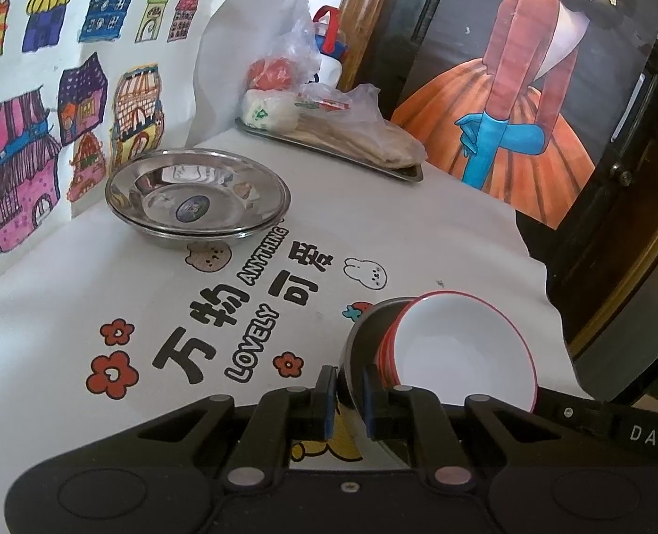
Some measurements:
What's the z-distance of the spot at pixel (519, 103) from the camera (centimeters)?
About 76.4 centimeters

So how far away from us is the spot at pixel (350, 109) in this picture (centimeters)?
About 50.8 centimeters

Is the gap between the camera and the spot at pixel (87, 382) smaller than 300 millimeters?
Yes

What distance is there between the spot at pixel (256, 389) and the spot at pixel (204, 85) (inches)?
About 15.2 inches

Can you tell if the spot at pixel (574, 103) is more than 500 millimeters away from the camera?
Yes

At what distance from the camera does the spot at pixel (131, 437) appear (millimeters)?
About 65 millimeters

